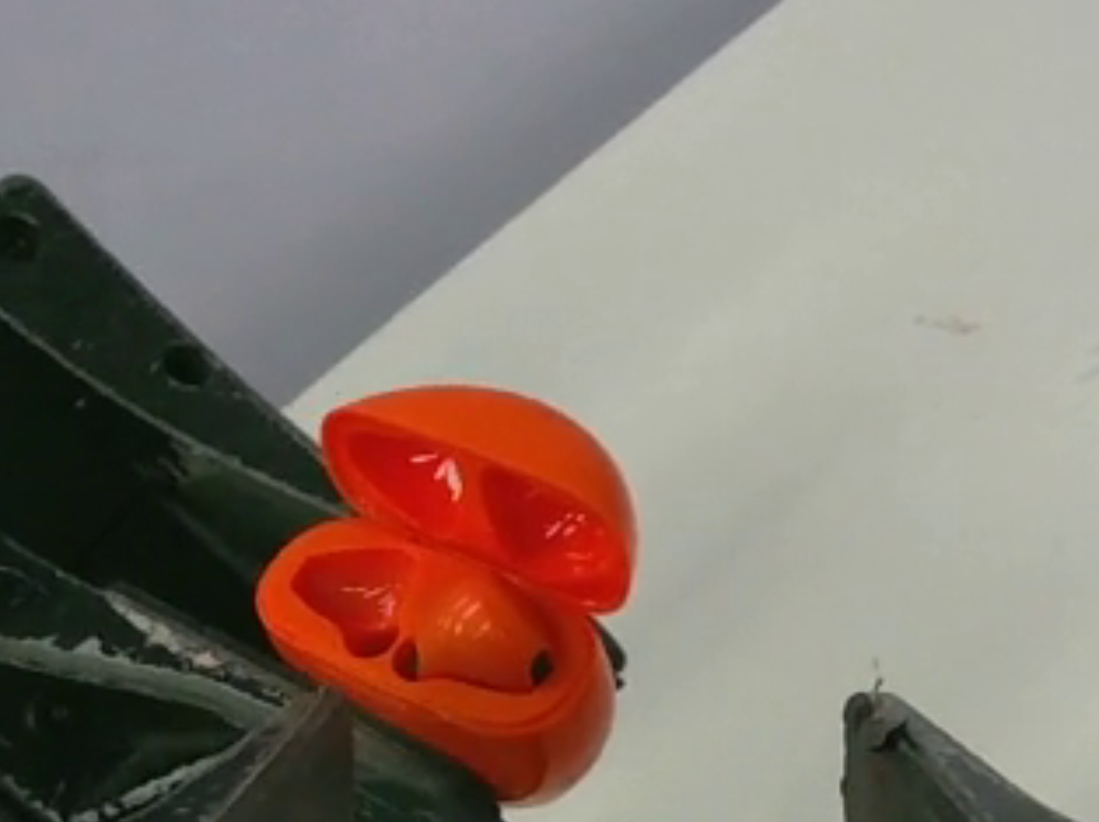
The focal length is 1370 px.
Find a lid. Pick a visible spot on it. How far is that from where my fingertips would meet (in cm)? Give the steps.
Where the fingertips would meet: at (598, 719), depth ~ 14.9 cm
Lid: at (488, 473), depth ~ 16.2 cm
Ahead = object depth - fingertip depth = 16.2 - 14.9 = 1.3 cm
Right of the fingertips ~ -1.3 cm
Down from the fingertips ~ -2.8 cm
Total distance = sqrt(ahead**2 + right**2 + down**2) = sqrt(1.3**2 + (-1.3)**2 + (-2.8)**2) = 3.3 cm
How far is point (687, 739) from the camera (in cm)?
54.4
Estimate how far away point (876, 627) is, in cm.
54.2
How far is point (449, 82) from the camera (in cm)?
76.6
